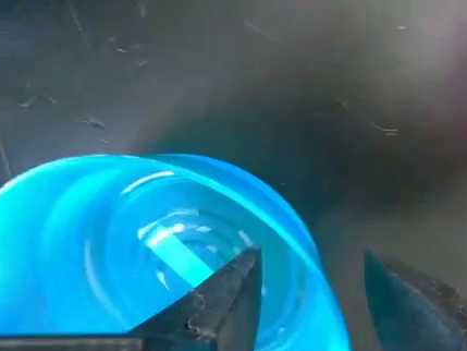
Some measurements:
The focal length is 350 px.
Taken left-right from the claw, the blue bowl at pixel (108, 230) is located 78 mm left.
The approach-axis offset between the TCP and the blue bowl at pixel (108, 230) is 28 mm.
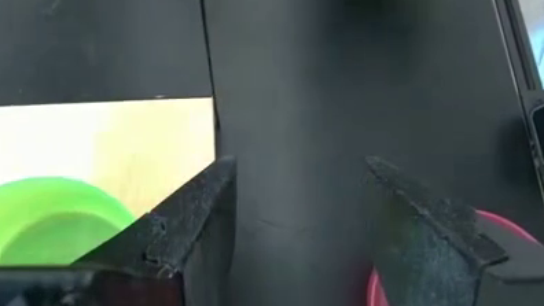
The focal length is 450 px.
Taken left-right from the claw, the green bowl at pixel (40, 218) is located 130 mm left.
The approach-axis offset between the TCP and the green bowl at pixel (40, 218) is 107 mm.
